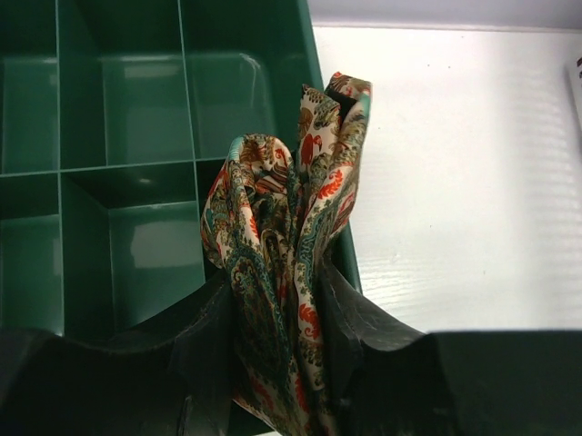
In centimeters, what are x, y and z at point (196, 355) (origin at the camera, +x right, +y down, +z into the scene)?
(-2.1, 2.9, 7.7)

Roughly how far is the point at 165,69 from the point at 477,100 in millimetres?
250

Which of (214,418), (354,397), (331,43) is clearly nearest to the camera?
(354,397)

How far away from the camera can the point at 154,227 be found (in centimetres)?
22.5

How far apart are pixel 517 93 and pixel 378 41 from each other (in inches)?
5.10

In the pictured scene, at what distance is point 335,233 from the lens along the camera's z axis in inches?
5.02

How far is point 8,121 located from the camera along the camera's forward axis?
22.6 centimetres

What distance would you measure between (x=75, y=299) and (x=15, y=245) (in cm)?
8.5

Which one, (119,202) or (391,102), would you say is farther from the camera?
(391,102)

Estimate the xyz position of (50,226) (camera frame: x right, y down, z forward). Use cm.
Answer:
(-14.6, 0.4, 21.5)

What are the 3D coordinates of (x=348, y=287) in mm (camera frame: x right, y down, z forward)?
(17, 20, 107)

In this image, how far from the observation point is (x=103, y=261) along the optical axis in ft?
0.663

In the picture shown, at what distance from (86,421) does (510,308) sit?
28.2 centimetres

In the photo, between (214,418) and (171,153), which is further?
(171,153)

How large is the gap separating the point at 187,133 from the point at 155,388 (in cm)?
21.4

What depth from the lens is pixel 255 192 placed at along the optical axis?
0.403 ft

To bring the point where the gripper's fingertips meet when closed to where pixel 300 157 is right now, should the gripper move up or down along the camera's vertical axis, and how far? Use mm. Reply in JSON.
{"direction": "up", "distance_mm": 42}

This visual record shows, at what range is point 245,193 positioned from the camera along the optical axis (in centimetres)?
11.6

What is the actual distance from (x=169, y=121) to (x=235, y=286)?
0.550ft

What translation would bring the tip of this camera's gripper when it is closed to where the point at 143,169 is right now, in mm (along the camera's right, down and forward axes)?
(-68, -44, 26)

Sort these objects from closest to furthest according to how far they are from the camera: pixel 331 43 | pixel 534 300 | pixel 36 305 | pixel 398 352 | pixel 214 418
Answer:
pixel 398 352 → pixel 214 418 → pixel 36 305 → pixel 534 300 → pixel 331 43

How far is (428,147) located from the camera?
279mm

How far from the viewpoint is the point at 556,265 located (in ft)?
0.887

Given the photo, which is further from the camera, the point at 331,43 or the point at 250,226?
the point at 331,43

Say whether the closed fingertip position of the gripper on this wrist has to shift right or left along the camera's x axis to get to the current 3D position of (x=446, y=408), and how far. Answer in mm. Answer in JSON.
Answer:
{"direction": "right", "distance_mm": 20}

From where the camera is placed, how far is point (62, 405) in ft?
0.128

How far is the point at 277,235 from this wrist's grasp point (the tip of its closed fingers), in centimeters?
3.6
